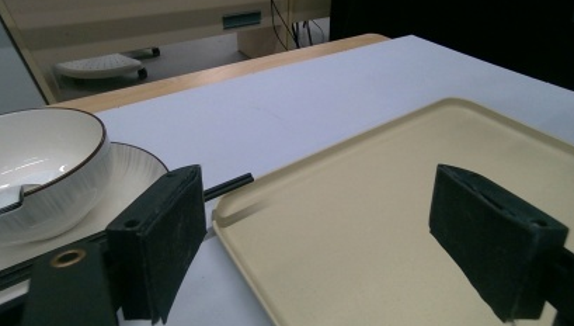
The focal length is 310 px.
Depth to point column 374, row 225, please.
25.5 cm.

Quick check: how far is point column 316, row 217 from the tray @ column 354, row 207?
3.7 cm.

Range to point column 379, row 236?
24.7 cm.

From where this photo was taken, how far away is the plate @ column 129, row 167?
27.2 cm.

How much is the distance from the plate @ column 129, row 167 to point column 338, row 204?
19.0 cm.

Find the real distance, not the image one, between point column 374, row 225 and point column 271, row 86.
27.1 cm.

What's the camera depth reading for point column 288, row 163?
29.4 cm.

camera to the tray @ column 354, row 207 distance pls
27.0 cm.

